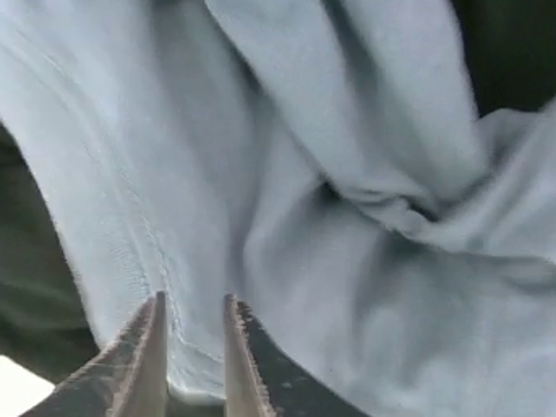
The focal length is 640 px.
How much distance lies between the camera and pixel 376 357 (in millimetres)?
248

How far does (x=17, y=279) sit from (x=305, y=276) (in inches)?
4.20

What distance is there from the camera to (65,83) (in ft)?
0.668

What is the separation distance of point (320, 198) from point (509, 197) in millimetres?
66

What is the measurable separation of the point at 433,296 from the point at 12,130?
16.7cm

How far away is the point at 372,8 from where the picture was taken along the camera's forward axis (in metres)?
0.217

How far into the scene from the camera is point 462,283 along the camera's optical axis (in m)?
0.250

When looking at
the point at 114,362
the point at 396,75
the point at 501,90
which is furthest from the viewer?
the point at 501,90

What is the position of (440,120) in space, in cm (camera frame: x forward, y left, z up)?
(22.8, -5.5, 3.0)

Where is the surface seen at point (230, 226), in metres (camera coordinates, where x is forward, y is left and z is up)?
(0.216, 0.016, -0.006)

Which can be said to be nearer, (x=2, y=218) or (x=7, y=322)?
(x=2, y=218)

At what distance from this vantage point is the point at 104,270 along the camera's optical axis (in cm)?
21.0

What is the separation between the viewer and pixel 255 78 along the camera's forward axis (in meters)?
0.221

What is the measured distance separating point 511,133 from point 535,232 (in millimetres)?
36

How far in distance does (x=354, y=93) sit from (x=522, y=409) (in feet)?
0.436

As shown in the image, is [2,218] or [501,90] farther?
[501,90]

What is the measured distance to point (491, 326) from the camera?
246 millimetres

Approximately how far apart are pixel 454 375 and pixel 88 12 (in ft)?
0.611

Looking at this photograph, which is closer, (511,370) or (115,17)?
(115,17)

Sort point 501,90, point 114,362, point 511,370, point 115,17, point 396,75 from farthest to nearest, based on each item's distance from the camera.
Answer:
point 501,90
point 511,370
point 396,75
point 115,17
point 114,362

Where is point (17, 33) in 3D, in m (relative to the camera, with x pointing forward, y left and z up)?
(0.207, 0.088, 0.060)

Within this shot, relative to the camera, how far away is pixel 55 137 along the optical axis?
8.03 inches

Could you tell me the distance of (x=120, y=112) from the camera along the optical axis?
20.2cm
